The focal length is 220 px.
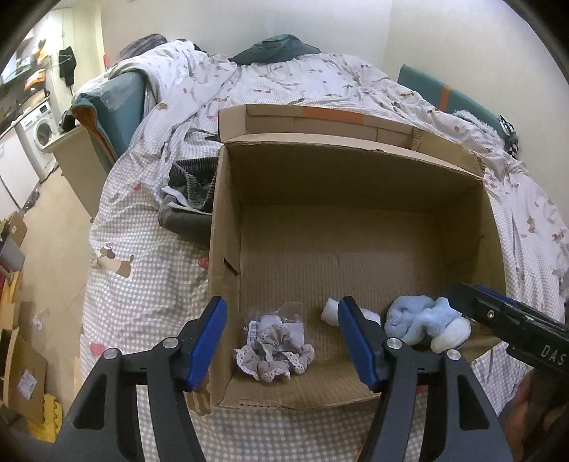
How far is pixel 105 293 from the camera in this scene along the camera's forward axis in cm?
21.7

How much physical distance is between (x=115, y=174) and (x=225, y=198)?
0.35 metres

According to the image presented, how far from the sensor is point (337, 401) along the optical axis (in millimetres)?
108

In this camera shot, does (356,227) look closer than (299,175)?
No

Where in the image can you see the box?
[228, 199]

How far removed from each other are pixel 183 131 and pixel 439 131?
0.89 metres

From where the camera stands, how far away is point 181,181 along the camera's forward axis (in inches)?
11.69

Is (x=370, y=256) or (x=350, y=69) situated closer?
(x=370, y=256)

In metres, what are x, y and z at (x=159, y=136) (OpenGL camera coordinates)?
(-0.258, 0.222, -0.372)

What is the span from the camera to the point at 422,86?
88.8cm

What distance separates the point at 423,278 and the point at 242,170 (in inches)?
9.64

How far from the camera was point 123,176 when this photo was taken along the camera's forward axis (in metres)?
0.32

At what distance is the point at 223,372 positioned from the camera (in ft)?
0.42

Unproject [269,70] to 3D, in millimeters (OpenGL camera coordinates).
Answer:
(-70, 935, -924)

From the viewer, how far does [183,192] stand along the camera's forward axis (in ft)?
0.96

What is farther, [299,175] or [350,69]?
[350,69]

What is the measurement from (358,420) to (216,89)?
3.118 ft

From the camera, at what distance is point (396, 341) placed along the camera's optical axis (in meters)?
0.07
